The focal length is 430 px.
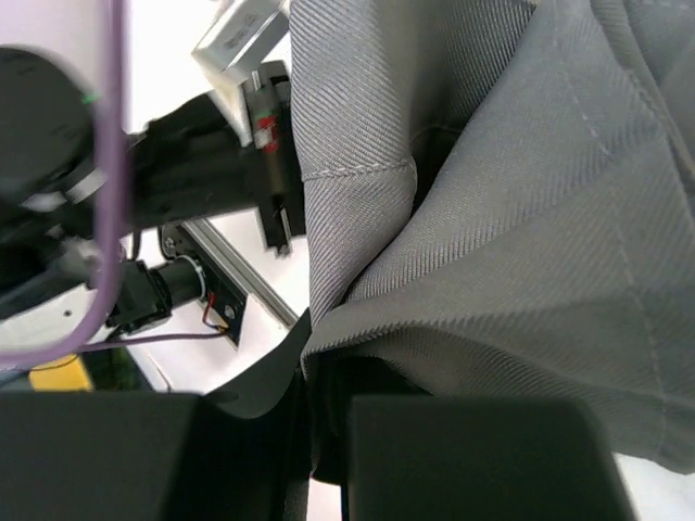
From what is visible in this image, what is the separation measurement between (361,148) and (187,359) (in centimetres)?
75.5

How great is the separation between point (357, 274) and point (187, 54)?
44.4 cm

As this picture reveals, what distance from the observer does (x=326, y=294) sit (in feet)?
0.362

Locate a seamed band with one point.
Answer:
(358, 175)

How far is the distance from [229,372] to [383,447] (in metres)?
0.665

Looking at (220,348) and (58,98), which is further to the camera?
(220,348)

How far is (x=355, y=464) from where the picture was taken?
30 millimetres

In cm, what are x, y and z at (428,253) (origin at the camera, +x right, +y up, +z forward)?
(2.0, 0.3, 10.8)

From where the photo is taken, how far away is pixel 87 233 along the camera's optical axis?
0.226m

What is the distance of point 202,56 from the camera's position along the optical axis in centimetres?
17.7

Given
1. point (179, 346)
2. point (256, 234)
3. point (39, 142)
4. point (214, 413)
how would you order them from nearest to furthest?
point (214, 413) → point (39, 142) → point (256, 234) → point (179, 346)

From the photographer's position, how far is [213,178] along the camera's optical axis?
0.236 meters

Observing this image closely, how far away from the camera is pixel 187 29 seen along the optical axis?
1.425 ft

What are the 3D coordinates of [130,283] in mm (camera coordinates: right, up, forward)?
(-256, -20, 498)

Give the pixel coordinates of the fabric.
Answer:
(456,315)

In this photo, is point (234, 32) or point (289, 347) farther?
point (234, 32)

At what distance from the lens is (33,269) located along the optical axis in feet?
0.740

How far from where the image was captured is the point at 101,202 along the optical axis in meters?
0.201

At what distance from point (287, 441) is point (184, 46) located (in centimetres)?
50.2
